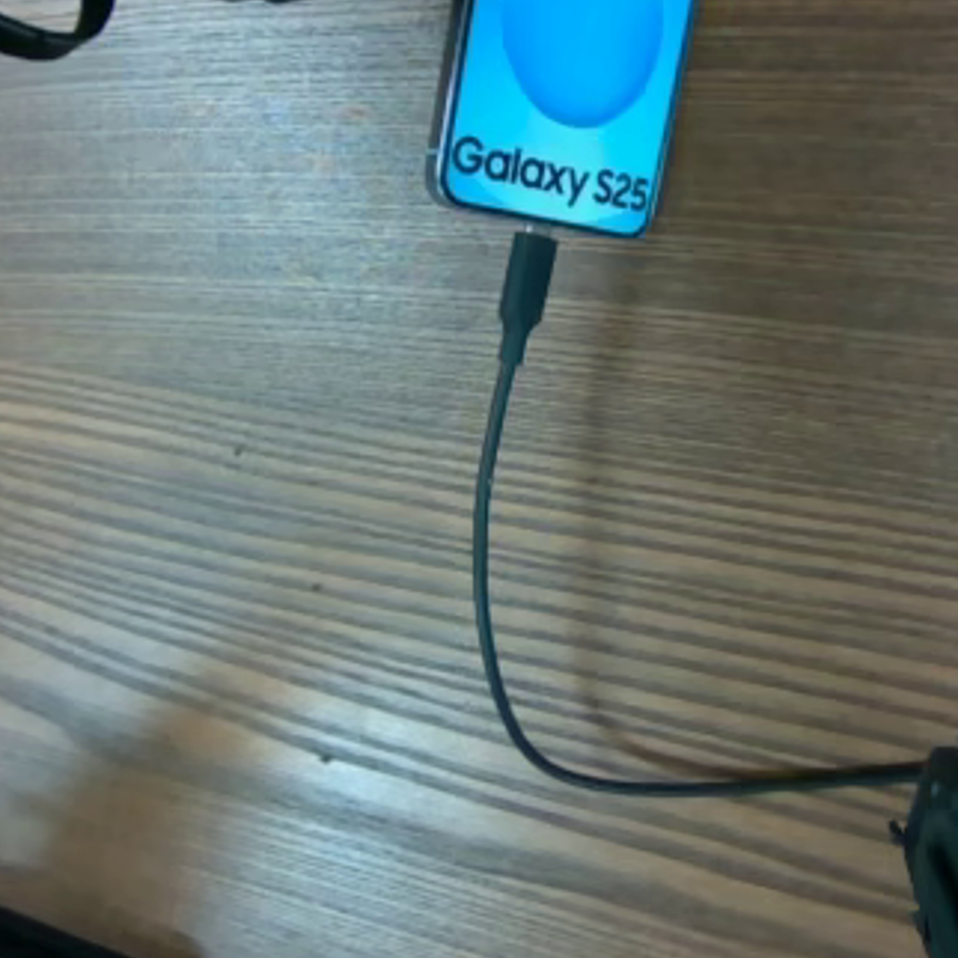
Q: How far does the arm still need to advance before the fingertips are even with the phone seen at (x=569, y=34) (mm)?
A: 188
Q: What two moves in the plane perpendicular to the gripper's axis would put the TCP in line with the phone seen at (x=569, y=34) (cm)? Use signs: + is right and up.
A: [3.0, 6.3]
